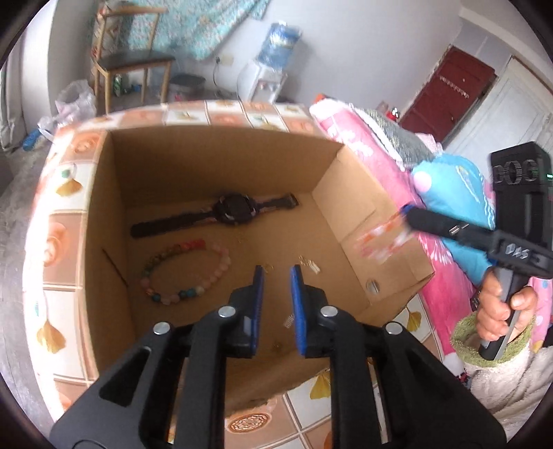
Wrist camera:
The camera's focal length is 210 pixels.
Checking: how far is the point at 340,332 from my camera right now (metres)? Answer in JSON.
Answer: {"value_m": 0.063}
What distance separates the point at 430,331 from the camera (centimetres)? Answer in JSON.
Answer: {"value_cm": 26.7}
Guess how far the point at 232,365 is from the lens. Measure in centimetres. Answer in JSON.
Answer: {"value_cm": 16.3}
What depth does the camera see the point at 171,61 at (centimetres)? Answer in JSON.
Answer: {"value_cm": 76.5}
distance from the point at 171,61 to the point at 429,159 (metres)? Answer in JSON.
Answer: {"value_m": 1.316}
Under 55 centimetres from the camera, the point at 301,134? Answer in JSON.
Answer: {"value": true}
